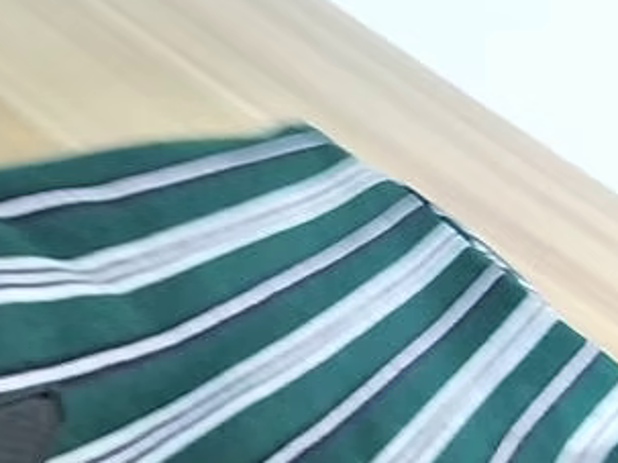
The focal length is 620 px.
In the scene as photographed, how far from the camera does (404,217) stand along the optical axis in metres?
0.295

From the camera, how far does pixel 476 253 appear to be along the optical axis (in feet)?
0.985

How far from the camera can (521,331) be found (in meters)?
0.253

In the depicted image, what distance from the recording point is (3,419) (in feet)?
0.254

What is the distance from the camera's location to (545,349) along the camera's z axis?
24.9 centimetres

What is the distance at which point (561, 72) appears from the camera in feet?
1.838

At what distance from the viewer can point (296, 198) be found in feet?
0.852

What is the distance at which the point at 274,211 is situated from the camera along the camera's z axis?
0.243 metres

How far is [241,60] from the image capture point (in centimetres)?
37.6
